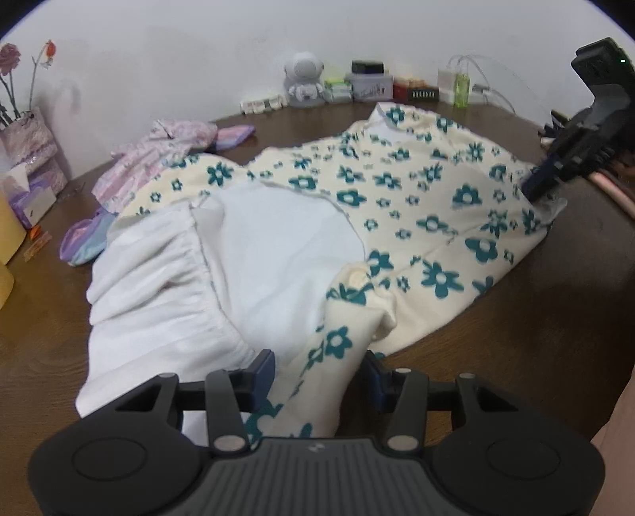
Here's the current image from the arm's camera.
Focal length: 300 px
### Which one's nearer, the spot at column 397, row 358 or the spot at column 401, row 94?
The spot at column 397, row 358 is closer.

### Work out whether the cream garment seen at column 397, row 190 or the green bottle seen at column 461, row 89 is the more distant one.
That would be the green bottle.

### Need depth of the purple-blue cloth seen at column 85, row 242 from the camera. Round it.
Maybe 0.26 metres.

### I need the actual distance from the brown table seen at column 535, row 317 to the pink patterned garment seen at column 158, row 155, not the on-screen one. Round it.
0.43 metres

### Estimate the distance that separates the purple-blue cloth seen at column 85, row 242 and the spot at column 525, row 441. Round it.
Around 0.39 metres, point to point.

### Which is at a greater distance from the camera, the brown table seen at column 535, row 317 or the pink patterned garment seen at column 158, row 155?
The pink patterned garment is further away.

